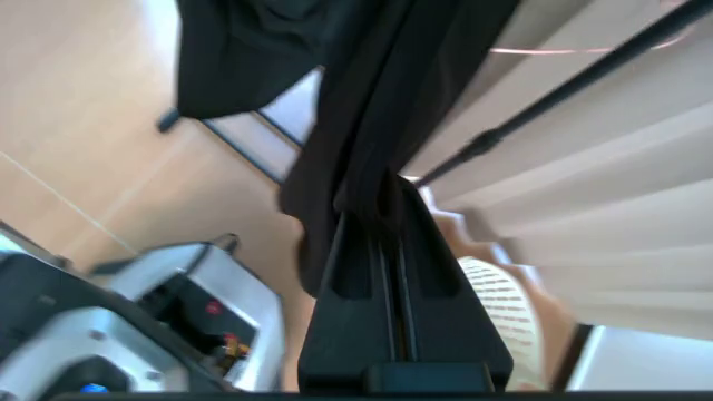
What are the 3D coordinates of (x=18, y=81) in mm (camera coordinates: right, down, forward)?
(-1032, -359, 1099)

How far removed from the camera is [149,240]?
110.1cm

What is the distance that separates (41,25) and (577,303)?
2.040m

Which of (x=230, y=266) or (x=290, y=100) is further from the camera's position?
(x=290, y=100)

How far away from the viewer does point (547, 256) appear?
1210mm

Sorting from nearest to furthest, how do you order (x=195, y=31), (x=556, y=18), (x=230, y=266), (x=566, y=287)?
(x=195, y=31)
(x=556, y=18)
(x=230, y=266)
(x=566, y=287)

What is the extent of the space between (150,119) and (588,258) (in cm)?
143.3

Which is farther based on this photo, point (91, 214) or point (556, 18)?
point (91, 214)

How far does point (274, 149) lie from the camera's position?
1.252 m

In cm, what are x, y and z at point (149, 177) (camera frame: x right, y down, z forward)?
(-64.7, -6.8, 113.4)

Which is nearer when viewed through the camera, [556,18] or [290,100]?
[556,18]

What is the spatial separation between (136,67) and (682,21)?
1377mm

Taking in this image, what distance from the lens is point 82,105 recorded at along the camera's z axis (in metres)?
1.131

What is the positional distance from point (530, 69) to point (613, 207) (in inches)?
16.05

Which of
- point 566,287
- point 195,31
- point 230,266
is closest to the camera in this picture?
point 195,31

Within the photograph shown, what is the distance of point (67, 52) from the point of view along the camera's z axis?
1.153 meters

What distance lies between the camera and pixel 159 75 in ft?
3.981

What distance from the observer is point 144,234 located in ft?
3.610

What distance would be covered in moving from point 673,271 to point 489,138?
717mm

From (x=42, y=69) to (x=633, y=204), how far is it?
66.41 inches

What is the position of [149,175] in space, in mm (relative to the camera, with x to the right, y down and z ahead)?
(-648, -75, 1135)

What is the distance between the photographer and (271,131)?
1259 millimetres

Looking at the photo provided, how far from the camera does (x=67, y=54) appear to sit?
1.152m
